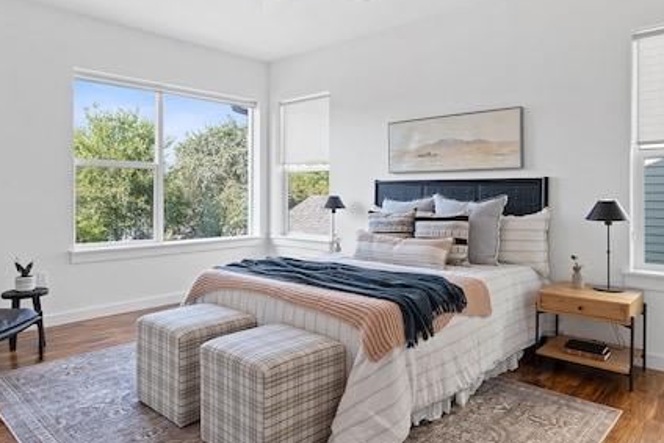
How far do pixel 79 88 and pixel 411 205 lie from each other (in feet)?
10.8

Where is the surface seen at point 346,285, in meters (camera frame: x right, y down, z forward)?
(0.08, 0.36, 2.66)

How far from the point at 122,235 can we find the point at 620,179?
439 cm

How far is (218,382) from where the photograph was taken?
2142mm

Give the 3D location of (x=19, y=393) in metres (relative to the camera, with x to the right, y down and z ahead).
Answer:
(-1.86, 1.02, 2.79)

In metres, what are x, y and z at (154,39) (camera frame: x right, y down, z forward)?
(-1.82, -1.86, 4.76)

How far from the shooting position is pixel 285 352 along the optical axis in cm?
209

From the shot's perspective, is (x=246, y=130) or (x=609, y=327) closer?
(x=609, y=327)

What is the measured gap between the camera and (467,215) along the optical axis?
373 cm

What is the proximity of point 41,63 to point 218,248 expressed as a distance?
8.31 ft

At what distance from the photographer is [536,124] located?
3831 millimetres

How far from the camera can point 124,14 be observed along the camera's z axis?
167 inches

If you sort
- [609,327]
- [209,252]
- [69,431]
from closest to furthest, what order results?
[69,431] < [609,327] < [209,252]

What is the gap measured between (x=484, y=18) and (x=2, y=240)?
4.48 meters

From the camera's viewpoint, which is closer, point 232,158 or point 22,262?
point 22,262

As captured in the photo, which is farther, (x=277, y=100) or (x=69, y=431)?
(x=277, y=100)

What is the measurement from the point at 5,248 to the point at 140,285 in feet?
4.14

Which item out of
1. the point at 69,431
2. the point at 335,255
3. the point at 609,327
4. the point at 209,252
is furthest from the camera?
the point at 209,252

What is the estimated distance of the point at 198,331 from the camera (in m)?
2.50

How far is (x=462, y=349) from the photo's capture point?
272 cm

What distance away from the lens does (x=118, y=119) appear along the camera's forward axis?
4.66 meters

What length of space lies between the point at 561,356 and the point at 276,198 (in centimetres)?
375

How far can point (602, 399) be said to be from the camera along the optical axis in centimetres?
285
